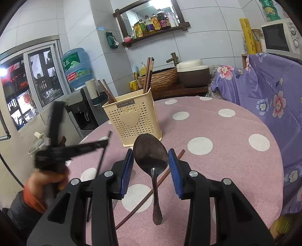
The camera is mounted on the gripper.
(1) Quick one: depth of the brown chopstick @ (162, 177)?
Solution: 23.1 centimetres
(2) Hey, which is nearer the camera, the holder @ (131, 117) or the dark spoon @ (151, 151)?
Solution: the dark spoon
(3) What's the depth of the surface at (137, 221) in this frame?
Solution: 15.2 centimetres
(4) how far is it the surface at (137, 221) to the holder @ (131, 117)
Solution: 25.6 centimetres
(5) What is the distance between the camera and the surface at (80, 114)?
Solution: 102.5 centimetres
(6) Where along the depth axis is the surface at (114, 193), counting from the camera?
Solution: 6.5 centimetres
